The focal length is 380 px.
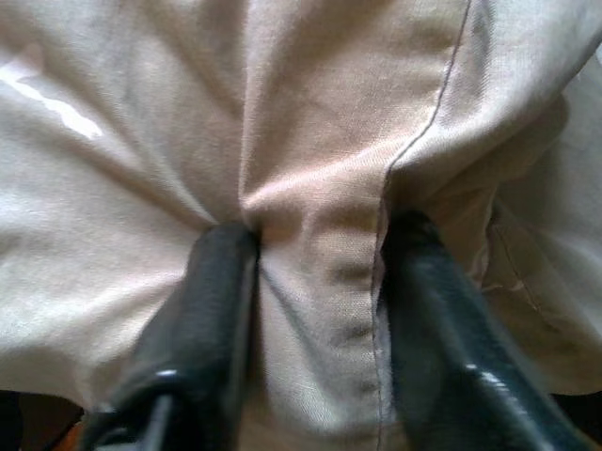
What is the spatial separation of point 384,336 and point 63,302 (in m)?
0.075

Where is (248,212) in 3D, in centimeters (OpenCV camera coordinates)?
(-1.2, -0.1, 8.2)

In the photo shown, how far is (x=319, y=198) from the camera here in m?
0.071

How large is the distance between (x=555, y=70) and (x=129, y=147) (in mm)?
89

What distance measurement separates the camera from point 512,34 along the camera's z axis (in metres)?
0.067

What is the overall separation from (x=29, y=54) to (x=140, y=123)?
0.030 meters

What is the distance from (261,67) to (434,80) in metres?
0.032

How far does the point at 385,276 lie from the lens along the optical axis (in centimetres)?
7.3

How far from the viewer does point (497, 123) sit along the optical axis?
0.066 meters

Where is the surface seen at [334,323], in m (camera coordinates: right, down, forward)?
(0.006, 0.020, 0.071)

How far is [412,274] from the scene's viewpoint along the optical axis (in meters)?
0.067

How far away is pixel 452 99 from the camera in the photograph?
67 millimetres

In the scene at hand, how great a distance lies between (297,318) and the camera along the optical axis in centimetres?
7.6

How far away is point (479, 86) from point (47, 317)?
105 millimetres

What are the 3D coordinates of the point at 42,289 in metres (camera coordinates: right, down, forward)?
(-0.063, 0.017, 0.090)

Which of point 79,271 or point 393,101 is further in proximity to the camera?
point 79,271

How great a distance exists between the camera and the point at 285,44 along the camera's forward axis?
0.069 meters

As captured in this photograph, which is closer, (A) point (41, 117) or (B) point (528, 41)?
(B) point (528, 41)

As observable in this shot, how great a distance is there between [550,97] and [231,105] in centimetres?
6.3

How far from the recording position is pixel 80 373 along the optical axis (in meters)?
0.090

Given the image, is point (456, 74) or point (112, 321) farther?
point (112, 321)
